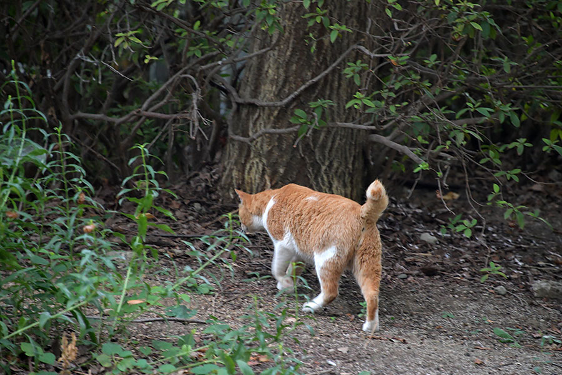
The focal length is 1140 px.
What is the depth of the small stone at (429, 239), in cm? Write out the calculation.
Edges: (420, 234), (437, 242)
Real size ~ 17.9 cm
Size in pixels = sqrt((437 - 420)**2 + (242 - 234)**2) = 19 px
Distance = focal length * real size / size in pixels = 1140 * 17.9 / 19 = 1074.0 cm
